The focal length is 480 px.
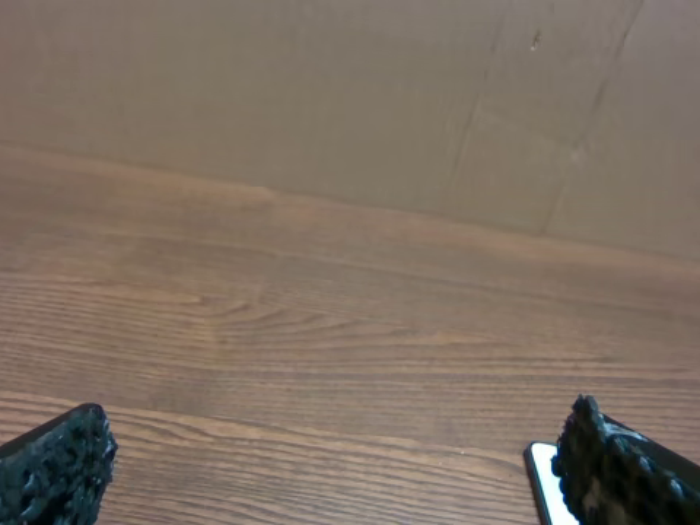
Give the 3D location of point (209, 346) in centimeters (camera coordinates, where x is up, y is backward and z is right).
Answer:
(-6.1, -34.3, -10.2)

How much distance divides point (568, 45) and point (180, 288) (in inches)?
19.41

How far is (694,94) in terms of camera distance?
22.16 inches

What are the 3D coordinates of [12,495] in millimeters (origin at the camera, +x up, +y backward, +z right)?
(-34, -68, -49)

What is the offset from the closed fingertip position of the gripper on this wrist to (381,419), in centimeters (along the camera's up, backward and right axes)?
(-7.1, -22.0, 2.3)

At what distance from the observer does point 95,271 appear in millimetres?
393

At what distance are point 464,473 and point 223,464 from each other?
0.144 metres

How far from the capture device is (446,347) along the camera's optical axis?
1.295 ft

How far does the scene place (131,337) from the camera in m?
0.336

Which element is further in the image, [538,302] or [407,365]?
[538,302]

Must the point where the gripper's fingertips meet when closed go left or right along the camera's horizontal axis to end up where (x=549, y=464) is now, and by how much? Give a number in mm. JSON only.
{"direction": "right", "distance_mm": 128}

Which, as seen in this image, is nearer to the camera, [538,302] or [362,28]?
[538,302]

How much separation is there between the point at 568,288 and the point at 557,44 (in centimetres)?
27.5

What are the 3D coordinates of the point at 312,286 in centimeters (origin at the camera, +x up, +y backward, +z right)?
(-2.2, -43.5, -3.4)

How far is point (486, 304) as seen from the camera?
0.466 m

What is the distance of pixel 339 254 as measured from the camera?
0.495 m

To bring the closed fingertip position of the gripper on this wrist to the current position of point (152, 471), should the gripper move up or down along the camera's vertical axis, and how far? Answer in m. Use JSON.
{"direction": "down", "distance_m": 0.079}

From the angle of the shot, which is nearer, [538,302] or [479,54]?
[538,302]

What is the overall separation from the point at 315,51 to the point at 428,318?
328mm

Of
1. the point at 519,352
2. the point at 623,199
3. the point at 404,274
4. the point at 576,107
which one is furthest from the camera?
the point at 623,199

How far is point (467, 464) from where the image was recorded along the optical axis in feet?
0.971

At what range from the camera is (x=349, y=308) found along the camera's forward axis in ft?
1.365

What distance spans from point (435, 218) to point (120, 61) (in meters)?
0.423

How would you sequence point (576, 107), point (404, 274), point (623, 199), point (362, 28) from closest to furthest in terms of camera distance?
1. point (404, 274)
2. point (362, 28)
3. point (576, 107)
4. point (623, 199)

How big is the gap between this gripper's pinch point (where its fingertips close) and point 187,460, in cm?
20.5

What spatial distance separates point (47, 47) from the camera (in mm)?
529

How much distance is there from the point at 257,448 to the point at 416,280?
0.253 m
